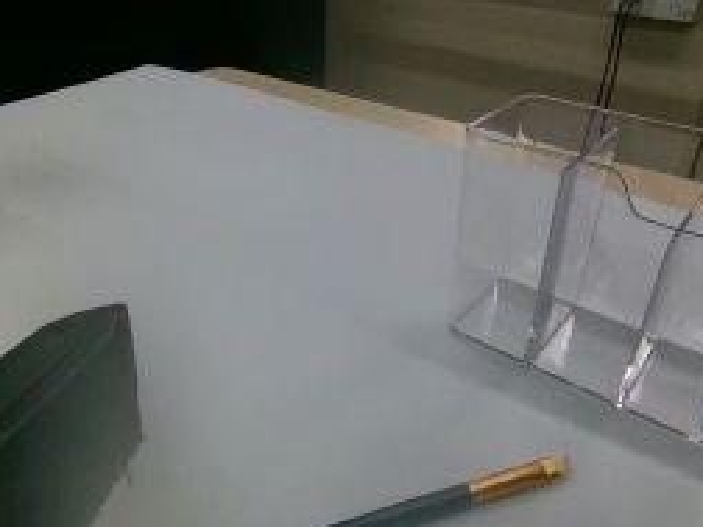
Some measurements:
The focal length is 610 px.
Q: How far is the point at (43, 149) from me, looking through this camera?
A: about 48.6 cm
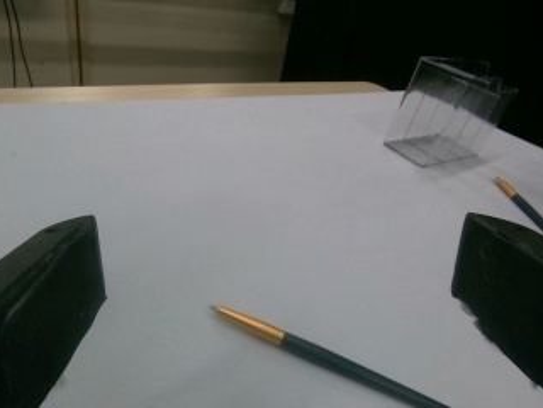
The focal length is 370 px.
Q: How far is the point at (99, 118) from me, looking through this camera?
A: about 34.2 cm
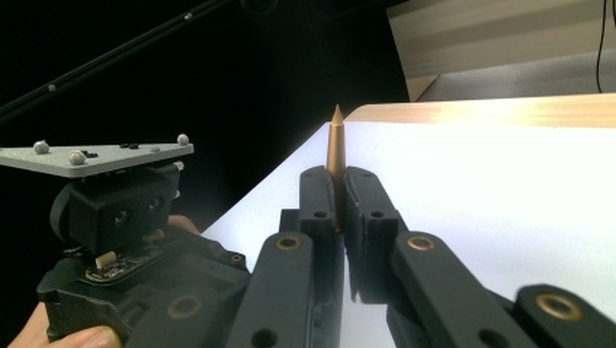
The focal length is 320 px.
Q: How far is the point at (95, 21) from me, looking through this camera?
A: about 107.7 cm
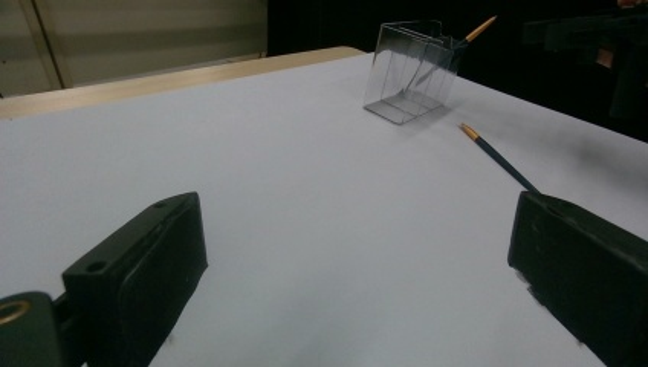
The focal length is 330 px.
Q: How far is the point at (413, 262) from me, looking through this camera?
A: about 23.0 cm
